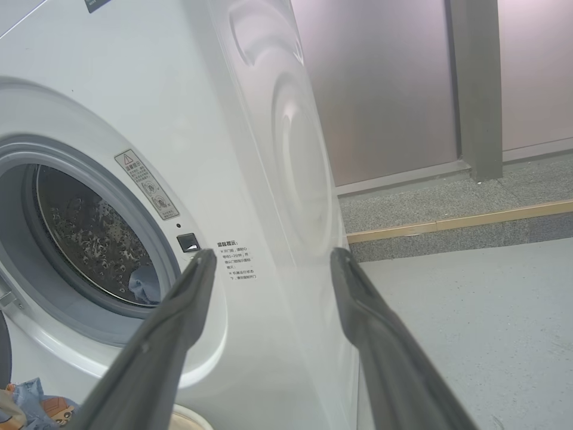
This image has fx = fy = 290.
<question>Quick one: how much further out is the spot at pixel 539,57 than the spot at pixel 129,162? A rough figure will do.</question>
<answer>61 cm.</answer>
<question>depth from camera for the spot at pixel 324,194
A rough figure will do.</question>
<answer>55 cm.</answer>
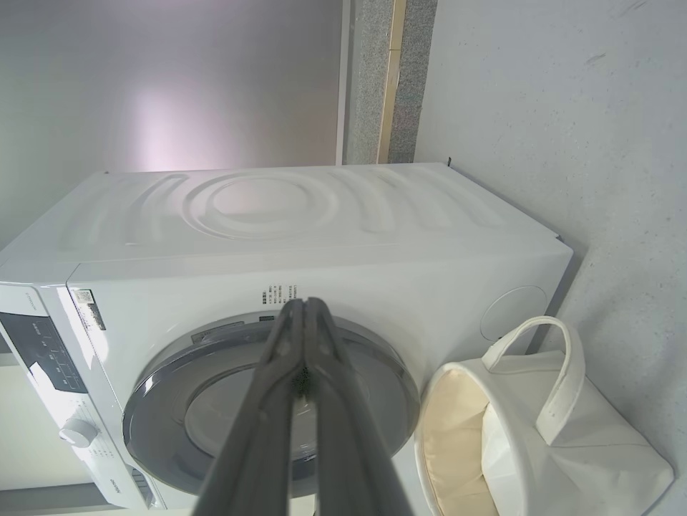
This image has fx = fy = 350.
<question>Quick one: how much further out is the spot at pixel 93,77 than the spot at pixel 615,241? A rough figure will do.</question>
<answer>53 cm.</answer>
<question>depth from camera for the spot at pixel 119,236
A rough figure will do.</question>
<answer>49 cm.</answer>
